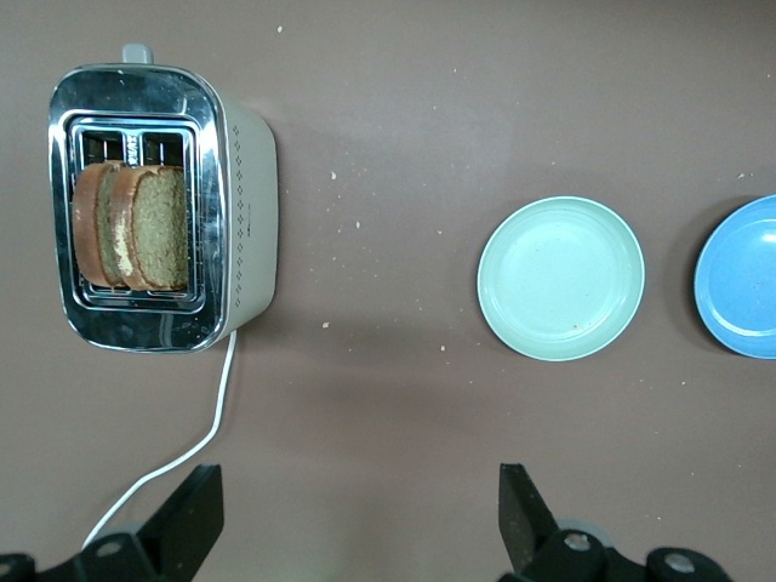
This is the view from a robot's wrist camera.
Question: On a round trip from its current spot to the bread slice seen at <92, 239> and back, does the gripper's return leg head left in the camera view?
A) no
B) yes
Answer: A

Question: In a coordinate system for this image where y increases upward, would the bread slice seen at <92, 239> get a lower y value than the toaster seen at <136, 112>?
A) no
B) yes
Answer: B

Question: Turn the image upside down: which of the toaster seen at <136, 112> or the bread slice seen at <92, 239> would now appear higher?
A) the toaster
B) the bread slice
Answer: B

